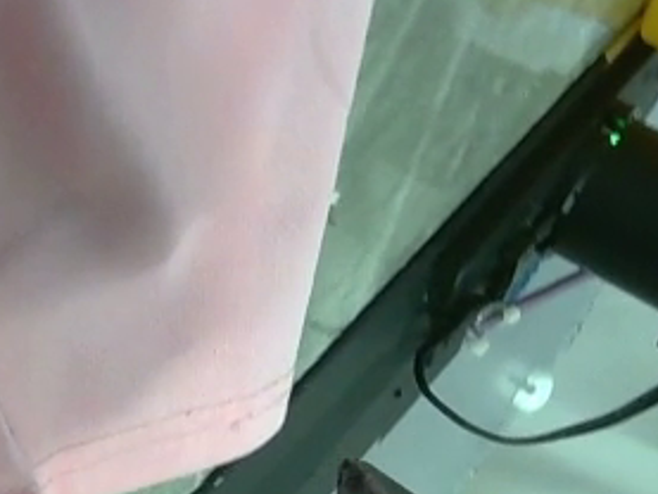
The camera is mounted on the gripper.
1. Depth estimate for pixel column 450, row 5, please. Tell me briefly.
The distance from the camera to pixel column 450, row 5 is 9.2 in.
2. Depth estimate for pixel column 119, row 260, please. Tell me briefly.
The distance from the camera to pixel column 119, row 260 is 6.2 in.
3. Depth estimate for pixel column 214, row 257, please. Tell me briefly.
The distance from the camera to pixel column 214, row 257 is 7.1 in.
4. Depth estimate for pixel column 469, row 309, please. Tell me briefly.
The distance from the camera to pixel column 469, row 309 is 15.0 in.
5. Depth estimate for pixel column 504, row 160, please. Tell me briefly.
The distance from the camera to pixel column 504, row 160 is 13.9 in.
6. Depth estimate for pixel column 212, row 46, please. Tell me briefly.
The distance from the camera to pixel column 212, row 46 is 6.0 in.
